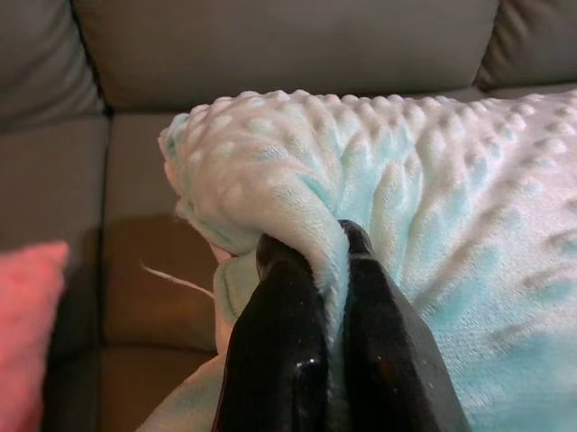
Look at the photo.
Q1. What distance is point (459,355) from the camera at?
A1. ~8.6 cm

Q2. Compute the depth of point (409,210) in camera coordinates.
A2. ~11.9 cm

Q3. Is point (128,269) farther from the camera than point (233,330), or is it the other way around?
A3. Point (128,269)

